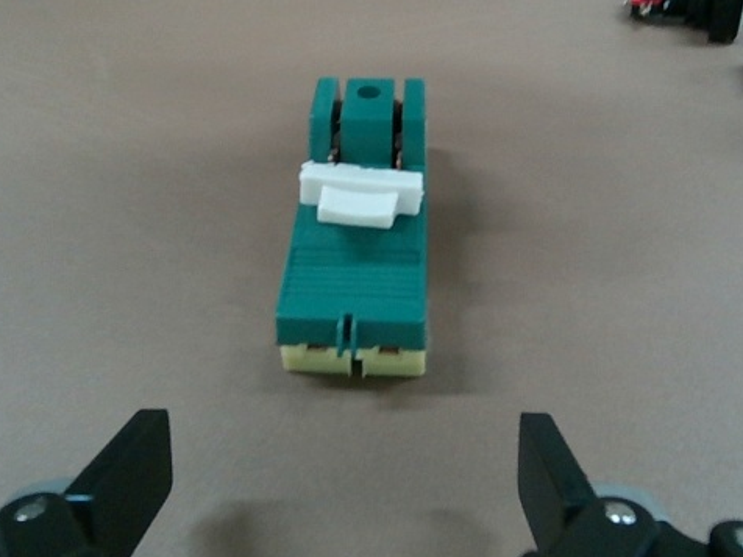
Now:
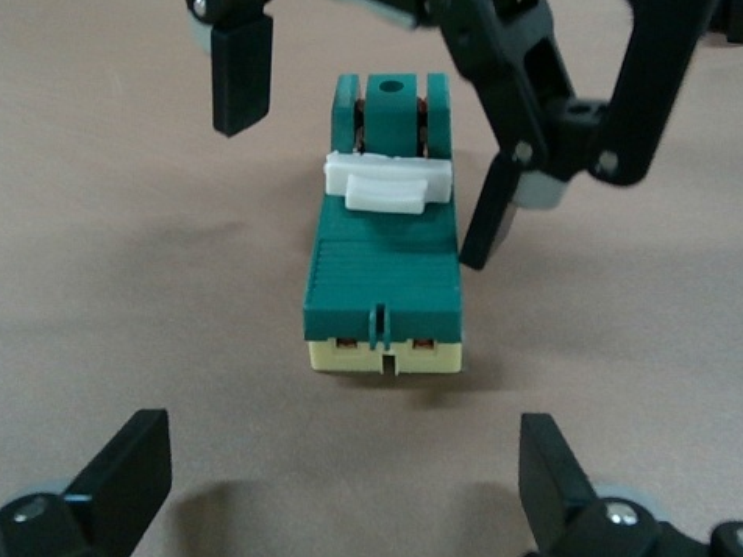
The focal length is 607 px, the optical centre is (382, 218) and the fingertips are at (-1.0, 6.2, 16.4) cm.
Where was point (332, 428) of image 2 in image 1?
[302, 427]
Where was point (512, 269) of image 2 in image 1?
[478, 275]
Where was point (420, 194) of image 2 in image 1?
[390, 207]
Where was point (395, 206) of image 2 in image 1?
[365, 220]
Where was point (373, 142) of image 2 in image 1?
[349, 150]
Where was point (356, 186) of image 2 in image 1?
[329, 198]
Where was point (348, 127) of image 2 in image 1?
[325, 134]
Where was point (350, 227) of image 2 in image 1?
[323, 235]
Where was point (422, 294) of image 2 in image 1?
[388, 304]
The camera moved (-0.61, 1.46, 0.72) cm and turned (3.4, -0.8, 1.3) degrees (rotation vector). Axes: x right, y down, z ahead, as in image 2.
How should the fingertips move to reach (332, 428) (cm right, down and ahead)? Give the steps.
In image 1: (302, 427)
Lens distortion: small
Corrected for the turn = (302, 427) rotated by (-3.4, 0.8, -1.3) degrees = (314, 469)
Shift in y = 469 - 428 = 41 px
Pixels from centre = 469 - 218 = 251 px
Depth = (focal length × move down - pixels from centre × move ahead) / shift = (607 × 1.46 - 251 × 0.72) / 41 = (886.22 - 180.72) / 41 = 705.5 / 41 = 17.2 cm
Right of the camera = (x - centre x) × depth / focal length = (332 - 382) × 17.2 / 607 = -1.4 cm
Down from the camera = (y - centre y) × depth / focal length = (428 - 218) × 17.2 / 607 = 6.0 cm
From the fingertips = (right, down, depth) - fingertips = (-1.4, 6.0, 17.2) - (-1.0, 6.2, 16.4) = (-0.4, -0.2, 0.8) cm
Is that point where the fingertips would close? maybe
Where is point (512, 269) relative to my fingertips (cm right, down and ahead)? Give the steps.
In image 1: (478, 275)
Lens distortion: small
Corrected for the turn = (478, 275) rotated by (-3.4, 0.8, -1.3) degrees = (489, 309)
Shift in y = 309 - 269 = 40 px
Pixels from centre = 309 - 218 = 91 px
Depth = (focal length × move down - pixels from centre × move ahead) / shift = (607 × 1.46 - 91 × 0.72) / 40 = (886.22 - 65.52) / 40 = 820.7 / 40 = 20.5 cm
Right of the camera = (x - centre x) × depth / focal length = (512 - 382) × 20.5 / 607 = 4.4 cm
Down from the camera = (y - centre y) × depth / focal length = (269 - 218) × 20.5 / 607 = 1.7 cm
From the fingertips = (right, down, depth) - fingertips = (4.4, 1.7, 20.5) - (-1.0, 6.2, 16.4) = (5.4, -4.5, 4.1) cm
Is that point where the fingertips would close? no
